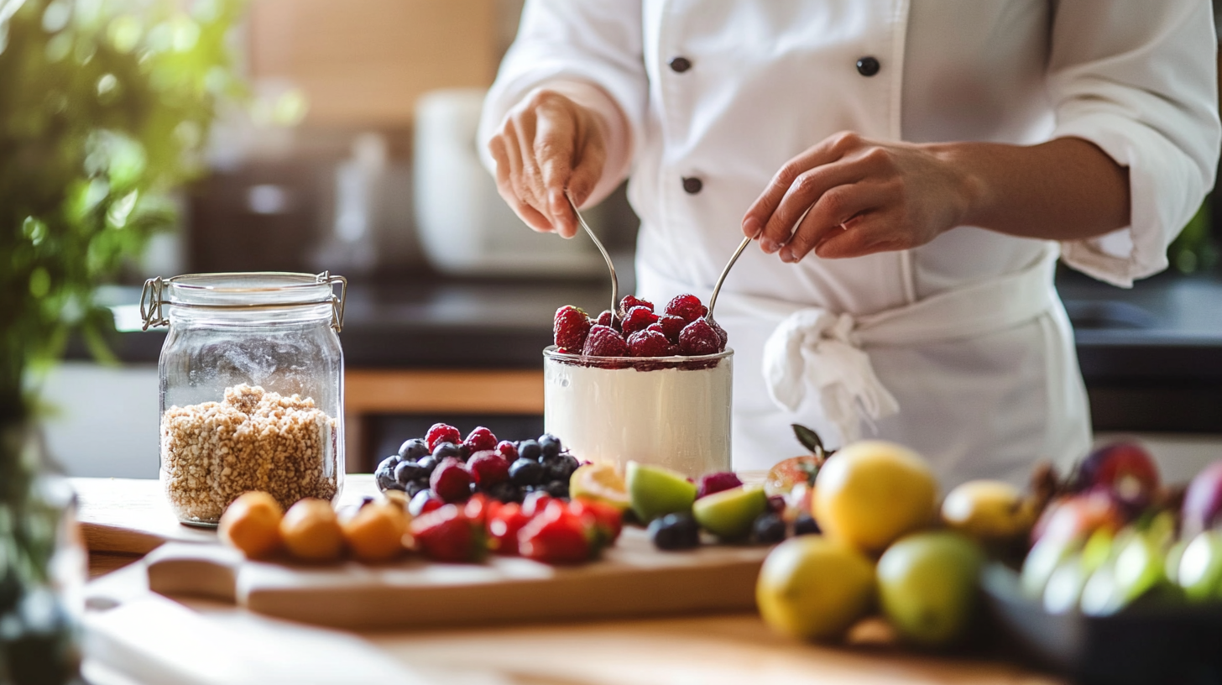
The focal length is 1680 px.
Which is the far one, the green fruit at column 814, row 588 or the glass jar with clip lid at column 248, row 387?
The glass jar with clip lid, it's more distant.
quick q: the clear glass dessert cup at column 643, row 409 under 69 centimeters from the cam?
No.
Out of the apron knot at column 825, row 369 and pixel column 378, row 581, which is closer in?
That's pixel column 378, row 581.
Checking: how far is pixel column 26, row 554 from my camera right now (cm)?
About 80.9 centimeters.
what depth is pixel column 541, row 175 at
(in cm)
Looks like 121.8 centimeters.
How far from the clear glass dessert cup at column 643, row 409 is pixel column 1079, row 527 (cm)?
Around 33.7 centimeters, point to point.
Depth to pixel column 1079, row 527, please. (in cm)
Roughly 81.1 centimeters from the viewpoint.
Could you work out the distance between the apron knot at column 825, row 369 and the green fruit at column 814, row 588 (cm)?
Somewhere around 40.0 centimeters.
